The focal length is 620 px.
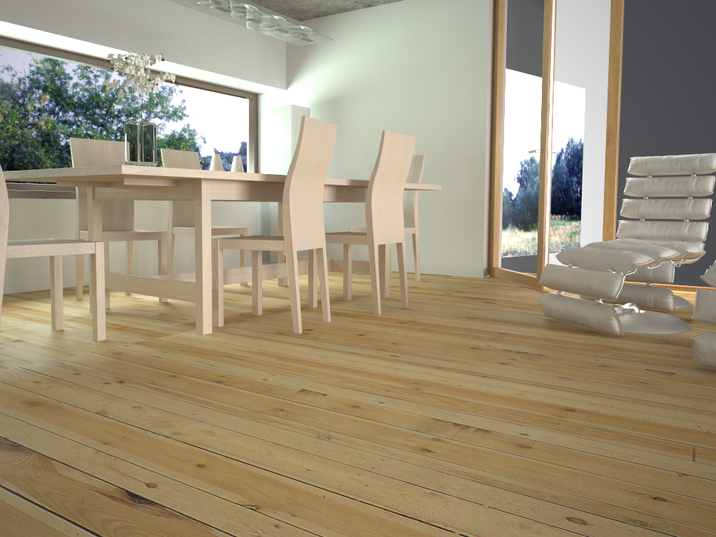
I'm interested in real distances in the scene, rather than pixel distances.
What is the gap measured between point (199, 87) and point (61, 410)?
463 cm

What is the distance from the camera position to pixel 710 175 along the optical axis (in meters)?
4.44

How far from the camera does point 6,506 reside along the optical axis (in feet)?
4.06

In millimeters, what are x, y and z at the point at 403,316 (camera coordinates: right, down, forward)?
(248, 366, 3409)

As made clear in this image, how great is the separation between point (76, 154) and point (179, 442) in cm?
285

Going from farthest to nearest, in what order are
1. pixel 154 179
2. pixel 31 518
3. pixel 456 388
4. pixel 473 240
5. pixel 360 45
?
pixel 360 45, pixel 473 240, pixel 154 179, pixel 456 388, pixel 31 518

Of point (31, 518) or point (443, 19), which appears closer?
point (31, 518)

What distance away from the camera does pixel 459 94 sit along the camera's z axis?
5315mm

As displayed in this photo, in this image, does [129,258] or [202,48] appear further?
[202,48]

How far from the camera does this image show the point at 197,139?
5.98 metres

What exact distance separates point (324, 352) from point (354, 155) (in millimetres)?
3653

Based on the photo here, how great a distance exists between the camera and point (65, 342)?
8.84 ft

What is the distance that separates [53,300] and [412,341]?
1708 mm

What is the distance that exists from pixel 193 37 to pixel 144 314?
292 centimetres

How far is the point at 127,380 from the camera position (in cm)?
213

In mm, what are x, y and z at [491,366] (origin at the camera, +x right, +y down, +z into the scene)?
(505, 443, 2349)

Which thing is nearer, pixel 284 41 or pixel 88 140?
pixel 88 140

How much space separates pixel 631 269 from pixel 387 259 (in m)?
1.61

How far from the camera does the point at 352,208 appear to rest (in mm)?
5998

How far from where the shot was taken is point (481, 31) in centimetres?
518

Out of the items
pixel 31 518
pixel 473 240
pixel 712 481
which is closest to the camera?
pixel 31 518

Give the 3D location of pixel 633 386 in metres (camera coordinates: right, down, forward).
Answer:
(0.93, 0.46, 2.11)

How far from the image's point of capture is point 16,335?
111 inches
